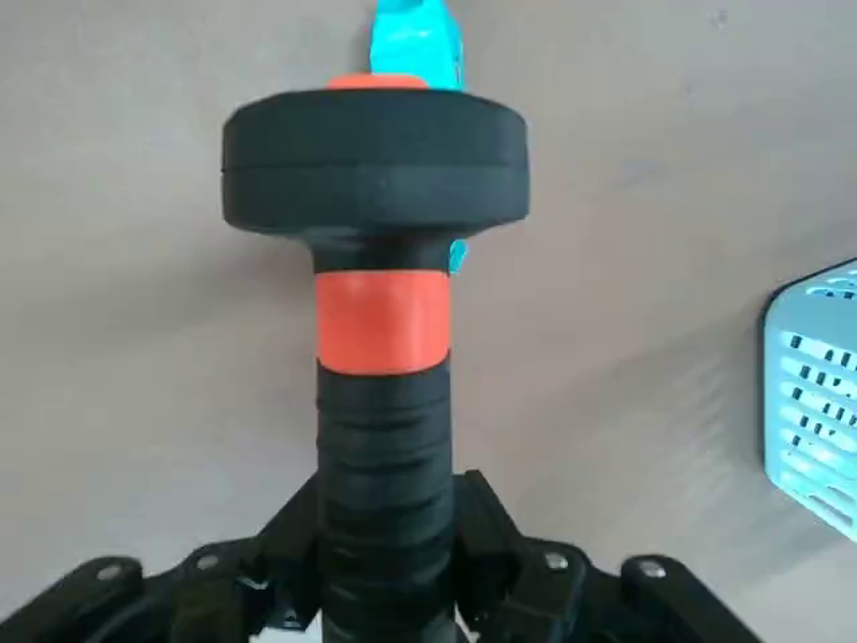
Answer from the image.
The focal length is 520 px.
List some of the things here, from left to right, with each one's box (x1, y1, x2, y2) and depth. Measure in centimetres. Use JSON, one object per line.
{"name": "turquoise plastic object", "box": [370, 0, 469, 273], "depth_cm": 20.7}
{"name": "light blue plastic basket", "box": [763, 261, 857, 540], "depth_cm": 32.7}

